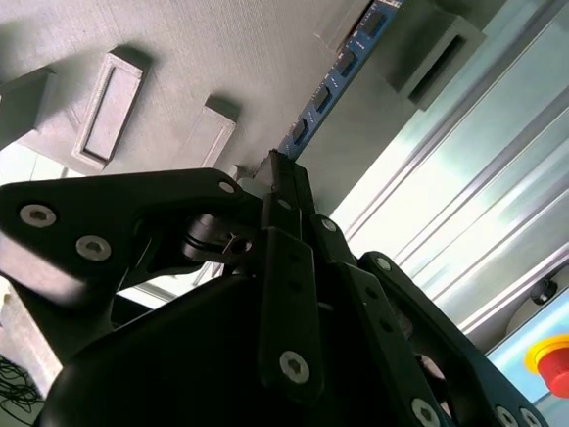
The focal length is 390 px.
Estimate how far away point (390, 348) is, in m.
0.077
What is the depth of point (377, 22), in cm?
14.1
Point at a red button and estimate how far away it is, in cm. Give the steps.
Pixel: (550, 367)
Endpoints: (553, 351), (553, 394)
Apparent size = 394 - 351 = 43 px
True size: about 2.4 cm
Depth = focal length * true size / apparent size = 390 * 2.4 / 43 = 21.8 cm
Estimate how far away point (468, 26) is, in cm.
14.4
